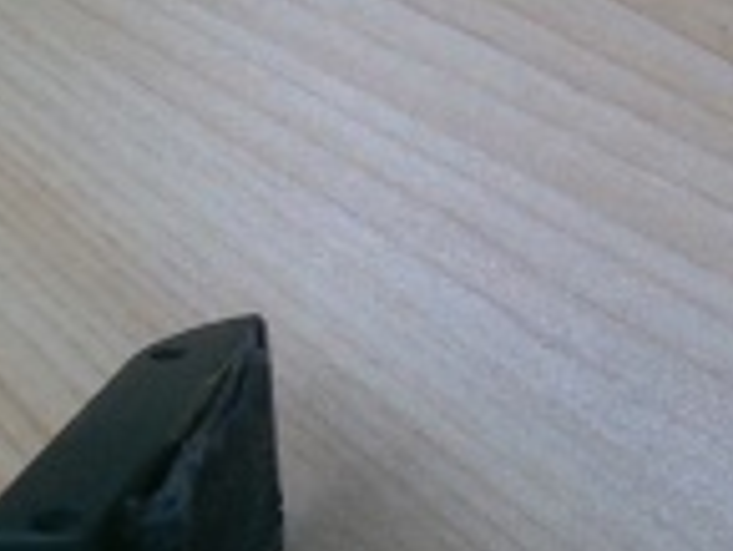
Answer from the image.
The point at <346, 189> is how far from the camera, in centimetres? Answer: 12.7 cm
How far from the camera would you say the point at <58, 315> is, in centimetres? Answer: 12.4 cm
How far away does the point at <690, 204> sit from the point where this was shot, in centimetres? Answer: 11.9 cm
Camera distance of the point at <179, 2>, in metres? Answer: 0.147 m
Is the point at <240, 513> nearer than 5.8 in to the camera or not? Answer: yes
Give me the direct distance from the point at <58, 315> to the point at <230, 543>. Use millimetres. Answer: 51 mm
